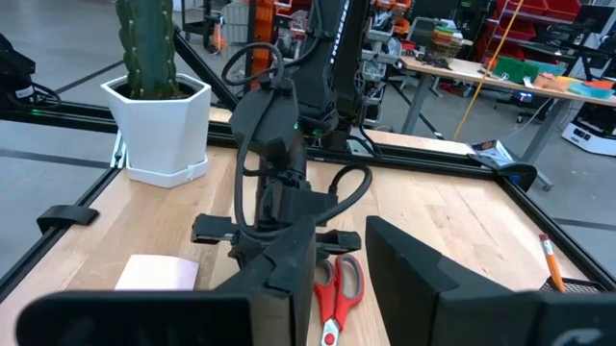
Along the tool axis, the red-handled scissors sits beyond the tool tip by 177 mm.
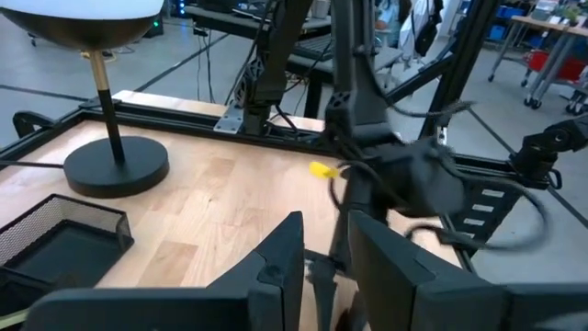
Along the tool axis, the organizer at pixel (x=66, y=240) sits beyond the tool tip by 222 mm.
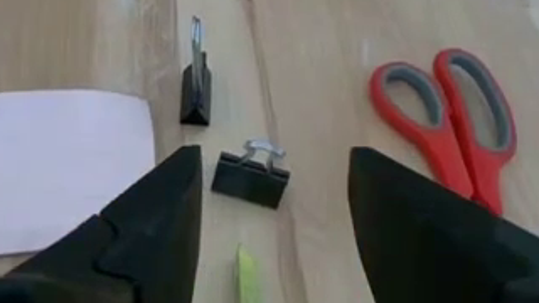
Along the tool axis, the scissors sits beyond the tool tip by 144 mm.
